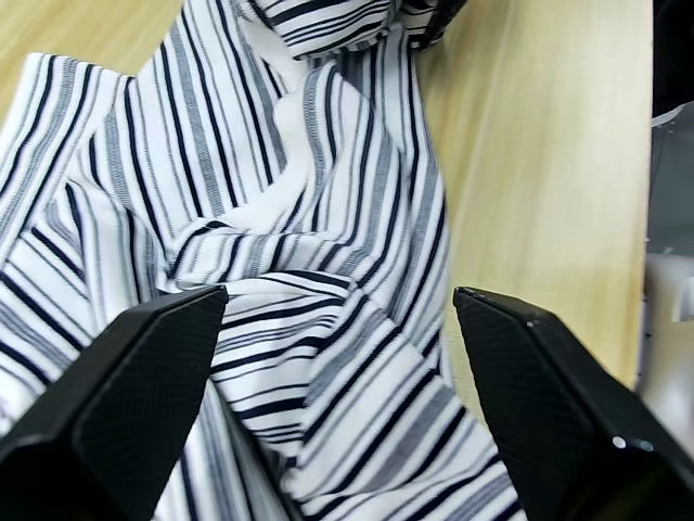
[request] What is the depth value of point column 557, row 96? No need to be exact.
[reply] 20 centimetres
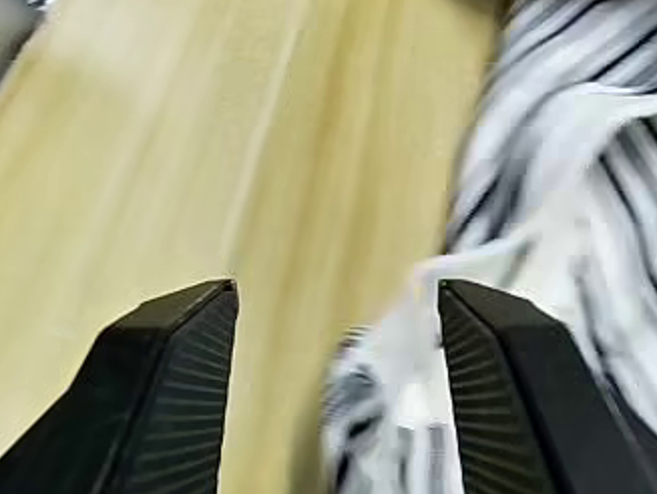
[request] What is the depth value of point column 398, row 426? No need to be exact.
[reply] 14 centimetres
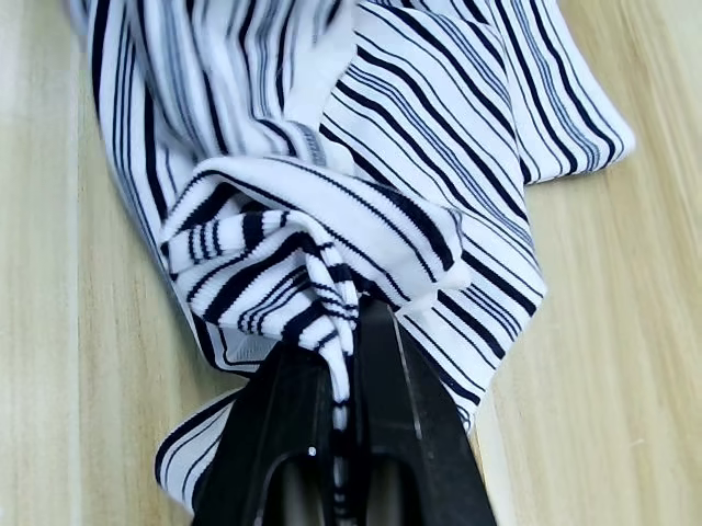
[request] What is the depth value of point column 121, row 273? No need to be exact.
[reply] 13 centimetres
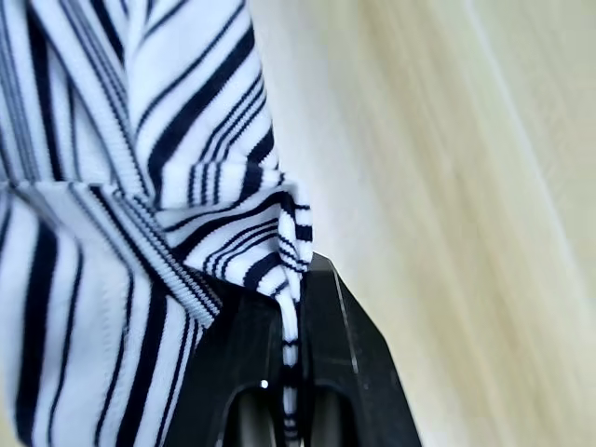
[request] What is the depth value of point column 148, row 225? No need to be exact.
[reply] 7 centimetres
